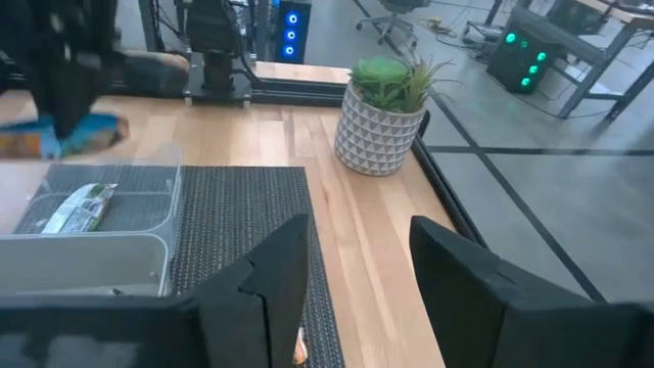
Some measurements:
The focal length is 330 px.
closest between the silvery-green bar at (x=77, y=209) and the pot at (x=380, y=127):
The silvery-green bar
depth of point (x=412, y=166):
59.4 centimetres
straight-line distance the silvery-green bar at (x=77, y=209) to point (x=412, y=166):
49.7 centimetres
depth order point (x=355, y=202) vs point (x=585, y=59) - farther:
Point (x=585, y=59)
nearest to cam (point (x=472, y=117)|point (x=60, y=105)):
Point (x=60, y=105)
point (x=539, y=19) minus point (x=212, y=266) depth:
266.8 centimetres
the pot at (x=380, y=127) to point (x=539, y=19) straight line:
350.1 centimetres
